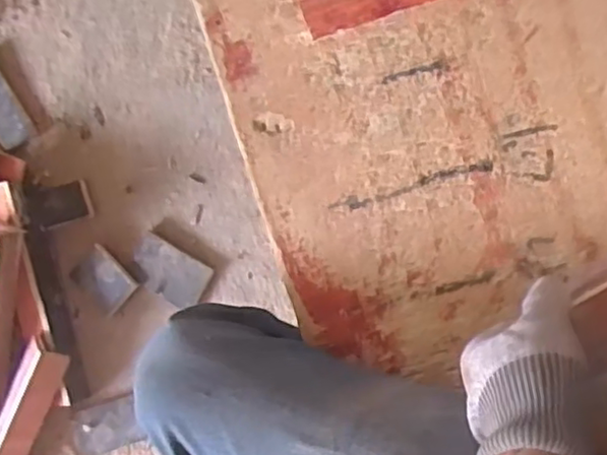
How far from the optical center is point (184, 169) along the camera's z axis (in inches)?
47.22

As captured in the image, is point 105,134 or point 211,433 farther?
point 105,134

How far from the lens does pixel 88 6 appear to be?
3.916ft

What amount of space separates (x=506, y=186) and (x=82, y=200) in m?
0.904

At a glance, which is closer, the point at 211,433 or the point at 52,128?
the point at 211,433

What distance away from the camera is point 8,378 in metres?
1.197

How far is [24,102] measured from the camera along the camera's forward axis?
123.3cm

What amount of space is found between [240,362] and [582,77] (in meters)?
0.295

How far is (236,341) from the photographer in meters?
0.468

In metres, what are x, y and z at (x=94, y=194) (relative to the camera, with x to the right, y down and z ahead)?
(-0.339, -0.046, 1.208)

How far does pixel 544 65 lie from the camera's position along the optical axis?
0.453 m

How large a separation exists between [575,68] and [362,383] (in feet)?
0.825

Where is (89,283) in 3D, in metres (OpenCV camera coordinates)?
(-0.361, 0.105, 1.230)

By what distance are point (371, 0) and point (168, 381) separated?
0.940 feet

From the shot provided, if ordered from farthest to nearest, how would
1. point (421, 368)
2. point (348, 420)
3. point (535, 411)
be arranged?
point (421, 368), point (348, 420), point (535, 411)

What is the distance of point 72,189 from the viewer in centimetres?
121.4

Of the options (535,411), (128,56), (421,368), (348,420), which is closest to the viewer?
(535,411)

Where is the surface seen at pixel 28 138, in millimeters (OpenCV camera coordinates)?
(-440, -135, 1227)

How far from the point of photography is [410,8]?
1.551 ft

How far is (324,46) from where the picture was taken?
487 millimetres

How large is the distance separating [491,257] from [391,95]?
0.130 metres

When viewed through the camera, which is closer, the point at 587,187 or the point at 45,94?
the point at 587,187

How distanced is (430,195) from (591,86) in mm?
127
